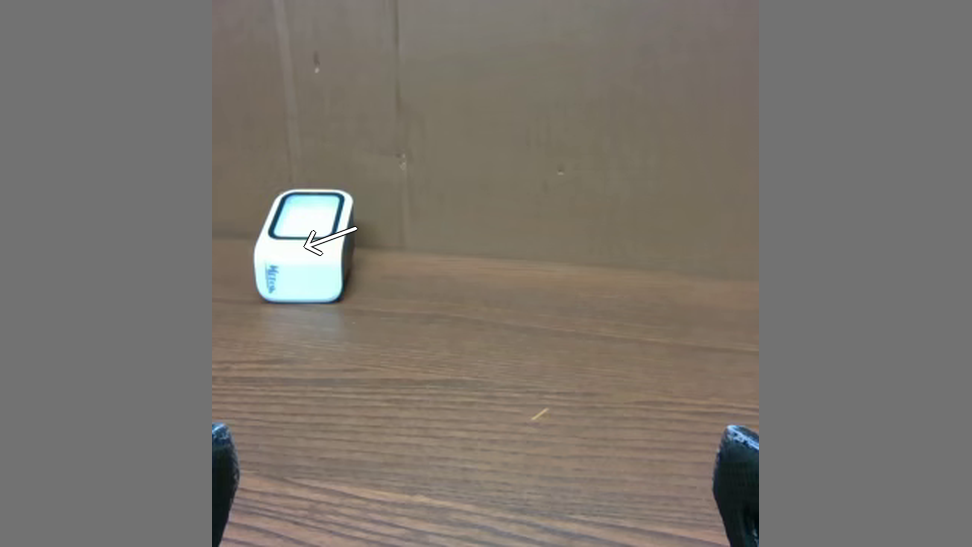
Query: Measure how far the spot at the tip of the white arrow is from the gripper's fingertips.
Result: 0.449 m.
